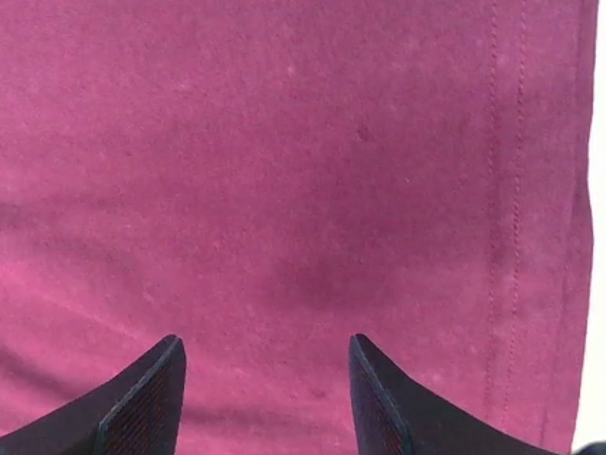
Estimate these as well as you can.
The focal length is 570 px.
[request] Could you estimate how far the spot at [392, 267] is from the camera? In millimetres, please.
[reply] 184
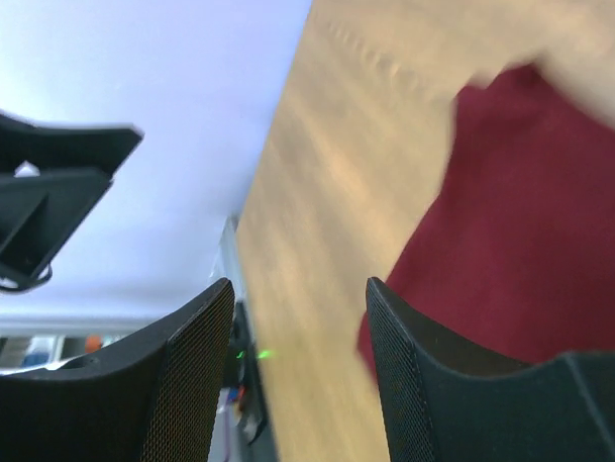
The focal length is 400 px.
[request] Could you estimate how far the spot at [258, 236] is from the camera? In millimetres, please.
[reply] 576
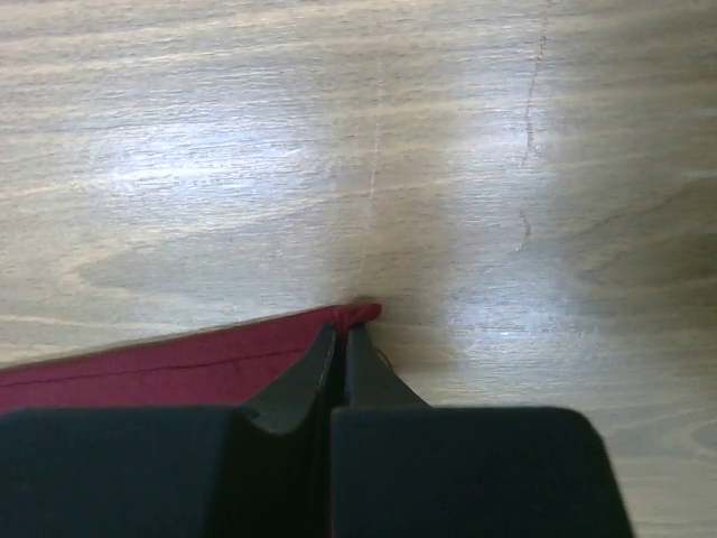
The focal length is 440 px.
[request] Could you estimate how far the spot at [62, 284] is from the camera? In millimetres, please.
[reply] 158
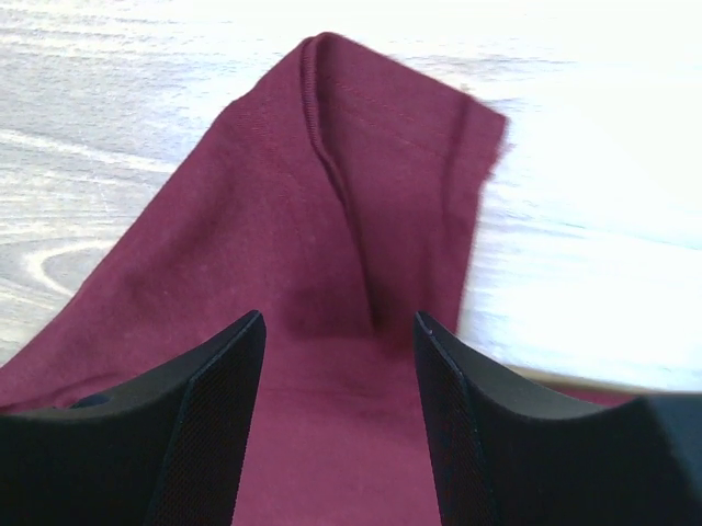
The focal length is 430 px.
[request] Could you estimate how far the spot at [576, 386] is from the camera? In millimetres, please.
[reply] 162
